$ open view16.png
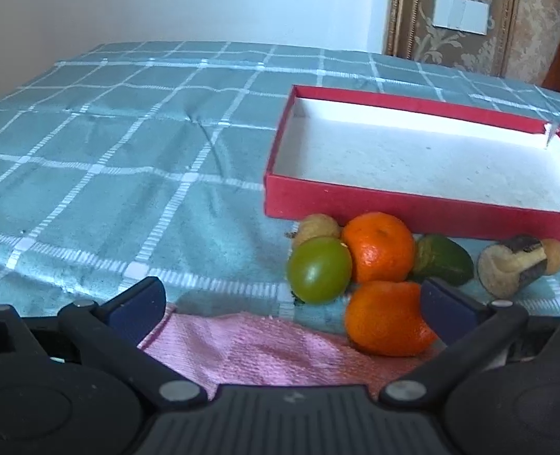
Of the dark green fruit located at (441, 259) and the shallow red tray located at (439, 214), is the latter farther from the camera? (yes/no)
yes
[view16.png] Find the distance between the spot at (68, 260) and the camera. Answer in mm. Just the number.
217
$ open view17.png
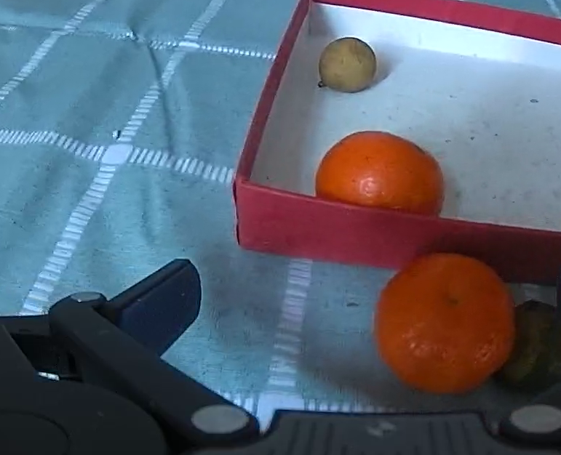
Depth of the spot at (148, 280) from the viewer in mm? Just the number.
125
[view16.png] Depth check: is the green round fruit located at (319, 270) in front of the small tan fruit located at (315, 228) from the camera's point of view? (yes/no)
yes
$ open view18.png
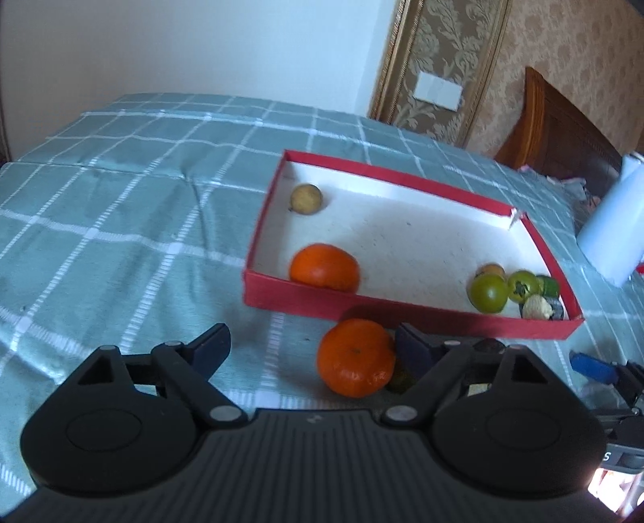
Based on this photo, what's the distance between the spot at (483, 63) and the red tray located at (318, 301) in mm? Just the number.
1012
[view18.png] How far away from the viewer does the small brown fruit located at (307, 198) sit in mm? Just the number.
265
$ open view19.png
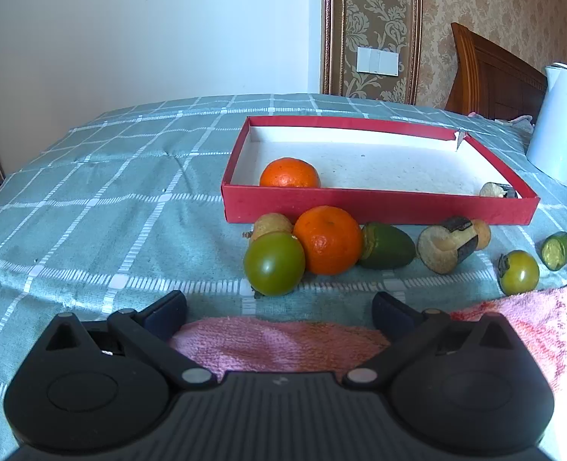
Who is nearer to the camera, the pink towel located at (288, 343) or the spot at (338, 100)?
pink towel located at (288, 343)
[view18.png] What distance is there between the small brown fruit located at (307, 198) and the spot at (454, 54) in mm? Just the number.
826
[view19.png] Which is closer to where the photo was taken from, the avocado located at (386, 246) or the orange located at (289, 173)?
avocado
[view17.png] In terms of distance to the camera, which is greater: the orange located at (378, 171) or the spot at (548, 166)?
spot at (548, 166)
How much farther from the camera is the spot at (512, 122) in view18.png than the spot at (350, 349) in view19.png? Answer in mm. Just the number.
829
